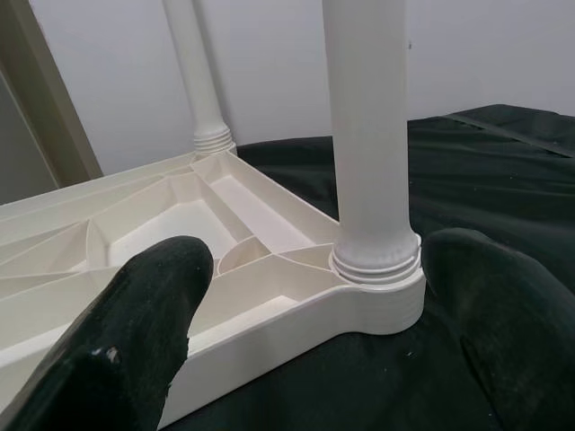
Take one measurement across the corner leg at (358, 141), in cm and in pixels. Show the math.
Actual span ~ 3.7 cm
Edges: (333, 143), (406, 140)
Apparent span = sqrt((406 - 333)**2 + (143 - 140)**2) = 73 px
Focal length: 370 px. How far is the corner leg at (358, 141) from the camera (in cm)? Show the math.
Depth = focal length * actual span / apparent span = 370 * 3.7 / 73 = 18.8 cm
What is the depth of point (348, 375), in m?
0.205
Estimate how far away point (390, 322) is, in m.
0.217
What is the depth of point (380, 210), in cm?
19.9
